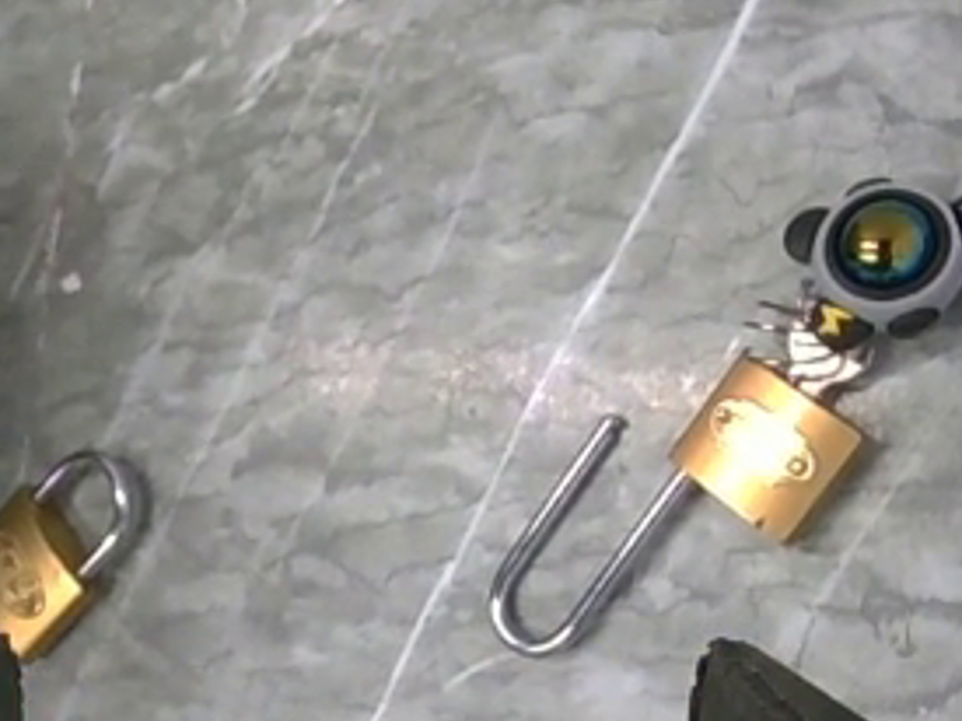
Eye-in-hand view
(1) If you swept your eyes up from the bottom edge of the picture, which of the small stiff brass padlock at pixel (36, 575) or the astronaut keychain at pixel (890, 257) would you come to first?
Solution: The small stiff brass padlock.
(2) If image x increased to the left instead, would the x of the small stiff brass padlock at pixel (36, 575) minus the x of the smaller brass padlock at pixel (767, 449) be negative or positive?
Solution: Positive.
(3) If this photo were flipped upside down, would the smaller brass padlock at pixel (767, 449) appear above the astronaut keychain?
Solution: Yes.
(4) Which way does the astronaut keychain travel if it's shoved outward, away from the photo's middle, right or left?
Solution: Right.
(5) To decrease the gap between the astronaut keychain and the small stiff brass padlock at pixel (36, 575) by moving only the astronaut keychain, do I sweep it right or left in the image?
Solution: Left.
